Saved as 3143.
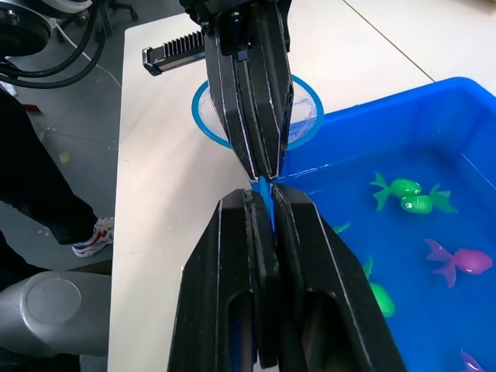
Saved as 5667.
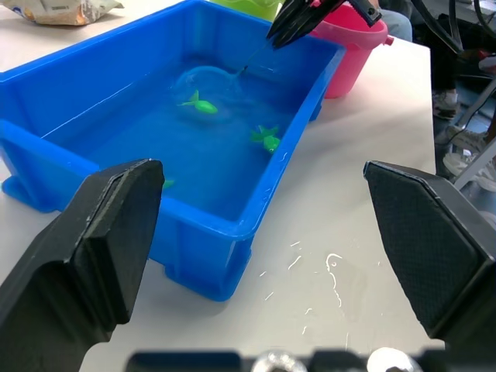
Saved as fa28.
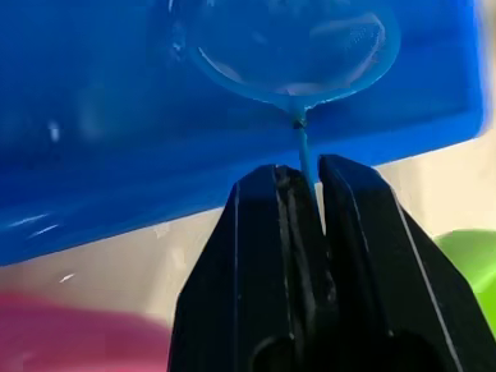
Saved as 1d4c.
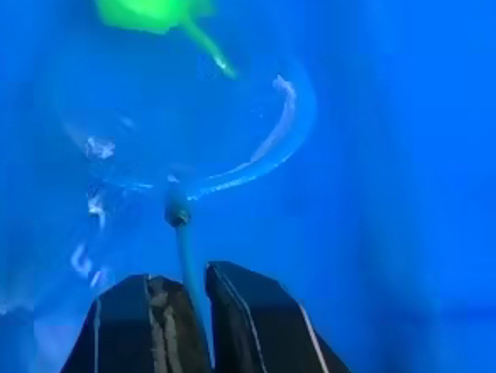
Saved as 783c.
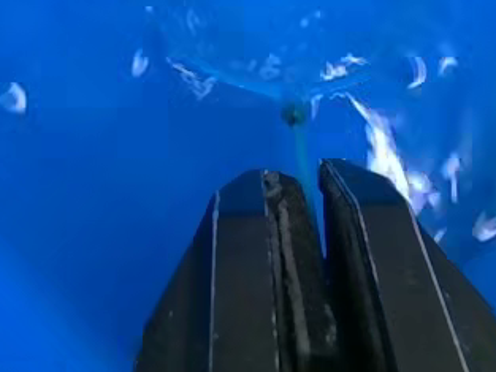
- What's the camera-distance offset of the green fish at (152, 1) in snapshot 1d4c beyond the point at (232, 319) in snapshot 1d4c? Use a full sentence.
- The additional distance from the camera to the green fish at (152, 1) in snapshot 1d4c, beyond the point at (232, 319) in snapshot 1d4c, is 0.089 meters.
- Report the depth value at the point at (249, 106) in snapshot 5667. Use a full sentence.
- The z-distance from the camera to the point at (249, 106) in snapshot 5667 is 0.316 meters.
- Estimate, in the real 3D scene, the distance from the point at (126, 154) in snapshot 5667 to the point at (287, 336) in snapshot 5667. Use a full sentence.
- The segment joining the point at (126, 154) in snapshot 5667 and the point at (287, 336) in snapshot 5667 has a length of 0.176 meters.
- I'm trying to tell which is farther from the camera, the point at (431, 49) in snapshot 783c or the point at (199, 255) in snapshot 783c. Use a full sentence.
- Comparing how far the point at (431, 49) in snapshot 783c and the point at (199, 255) in snapshot 783c are from the camera, the farther is the point at (431, 49) in snapshot 783c.
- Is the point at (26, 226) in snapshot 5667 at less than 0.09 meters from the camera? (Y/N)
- N
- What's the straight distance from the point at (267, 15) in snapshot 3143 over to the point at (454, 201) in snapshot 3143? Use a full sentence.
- The distance from the point at (267, 15) in snapshot 3143 to the point at (454, 201) in snapshot 3143 is 0.211 meters.
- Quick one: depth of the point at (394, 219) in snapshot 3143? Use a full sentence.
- The z-distance from the camera to the point at (394, 219) in snapshot 3143 is 0.238 meters.
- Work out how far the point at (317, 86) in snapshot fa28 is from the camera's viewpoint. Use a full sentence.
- By my estimate, the point at (317, 86) in snapshot fa28 is 0.157 meters from the camera.
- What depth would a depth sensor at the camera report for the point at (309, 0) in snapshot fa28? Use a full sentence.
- In camera coordinates, the point at (309, 0) in snapshot fa28 has a depth of 0.172 meters.
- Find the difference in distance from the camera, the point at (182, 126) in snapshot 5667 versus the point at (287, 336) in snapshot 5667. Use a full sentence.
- With the point at (287, 336) in snapshot 5667 set to zero depth, the point at (182, 126) in snapshot 5667 sits at 0.102 meters.
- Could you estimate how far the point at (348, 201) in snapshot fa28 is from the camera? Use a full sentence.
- By my estimate, the point at (348, 201) in snapshot fa28 is 0.073 meters from the camera.
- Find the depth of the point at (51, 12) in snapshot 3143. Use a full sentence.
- The z-distance from the camera to the point at (51, 12) in snapshot 3143 is 0.240 meters.
